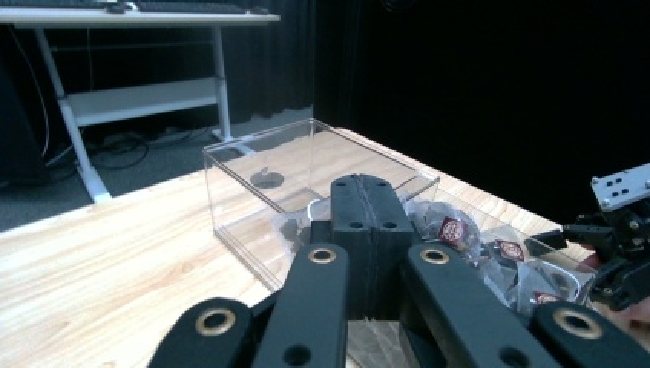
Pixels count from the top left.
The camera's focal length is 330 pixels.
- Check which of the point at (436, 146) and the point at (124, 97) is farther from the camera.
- the point at (124, 97)
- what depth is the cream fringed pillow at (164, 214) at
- no cream fringed pillow in view
